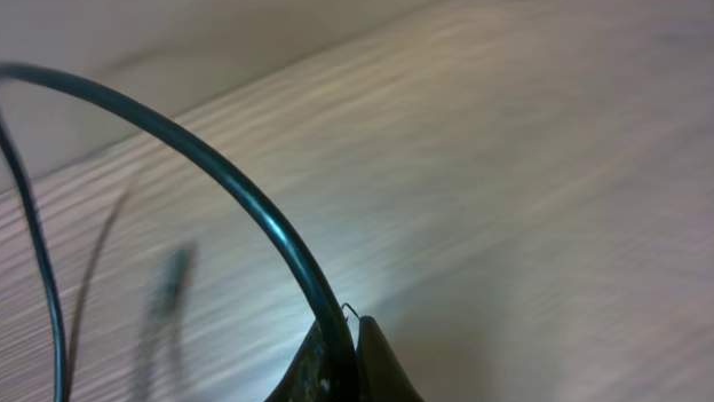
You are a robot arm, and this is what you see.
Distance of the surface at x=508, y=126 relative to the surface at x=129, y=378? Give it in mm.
258 millimetres
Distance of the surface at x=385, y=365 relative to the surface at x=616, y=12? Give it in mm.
308 millimetres
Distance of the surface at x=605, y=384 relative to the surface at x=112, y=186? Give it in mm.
296 millimetres
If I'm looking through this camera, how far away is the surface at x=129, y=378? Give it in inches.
7.6 inches
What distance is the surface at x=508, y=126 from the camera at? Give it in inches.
9.1 inches
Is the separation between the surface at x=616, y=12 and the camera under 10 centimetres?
no
